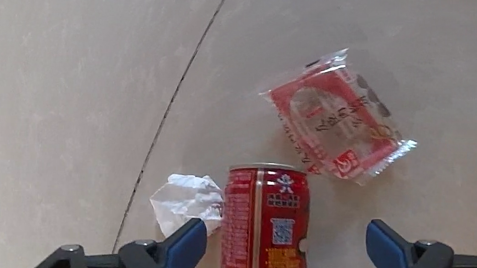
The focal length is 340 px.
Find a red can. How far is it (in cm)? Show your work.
Position in the image: (263, 239)
Endpoints: (221, 238), (305, 241)
Size in the image = sqrt((305 - 221)^2 + (241 - 238)^2) = 84 px
Real size ≈ 4.4 cm
Depth = focal length * real size / size in the image = 340 * 4.4 / 84 = 17.8 cm
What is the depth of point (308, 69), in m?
0.229
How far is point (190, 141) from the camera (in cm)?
22.8
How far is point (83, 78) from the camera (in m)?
0.230
